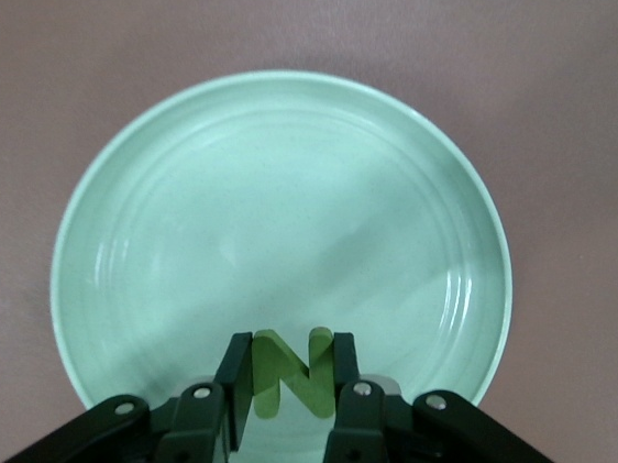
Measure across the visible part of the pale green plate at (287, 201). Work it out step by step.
Real span ≈ 18.7 cm
Edge pixels: (58, 240), (504, 235)
Span in the image = √((504 − 58)² + (240 − 235)²) = 446 px
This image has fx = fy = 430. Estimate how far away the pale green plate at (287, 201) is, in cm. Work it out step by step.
Depth = focal length × real span / span in the image = 430 × 18.7 / 446 = 18.0 cm
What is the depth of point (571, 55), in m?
0.20
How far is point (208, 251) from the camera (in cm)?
20.1
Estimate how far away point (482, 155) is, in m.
0.20
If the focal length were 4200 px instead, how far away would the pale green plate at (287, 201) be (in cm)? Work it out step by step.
Depth = focal length × real span / span in the image = 4200 × 18.7 / 446 = 176.1 cm
